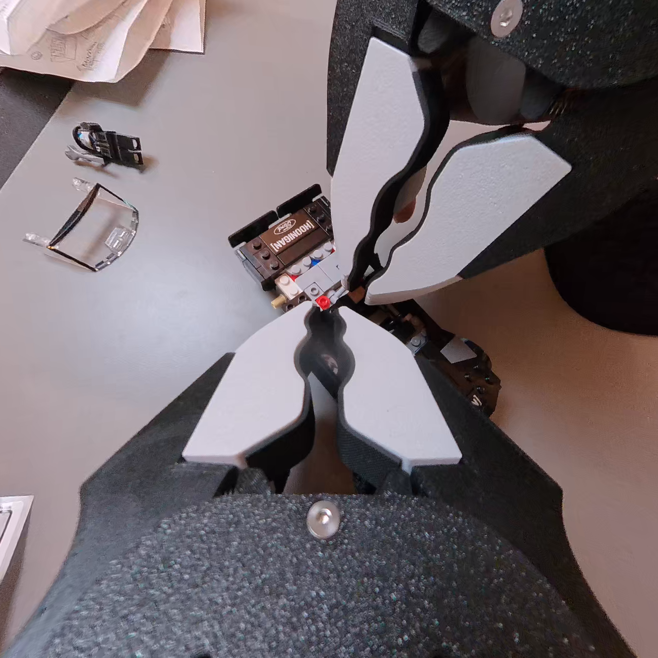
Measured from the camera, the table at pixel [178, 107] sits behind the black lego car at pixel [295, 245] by 5 centimeters.
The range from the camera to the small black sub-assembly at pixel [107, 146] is 18 centimeters.
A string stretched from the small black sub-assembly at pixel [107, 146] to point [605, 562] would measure 39 centimeters.
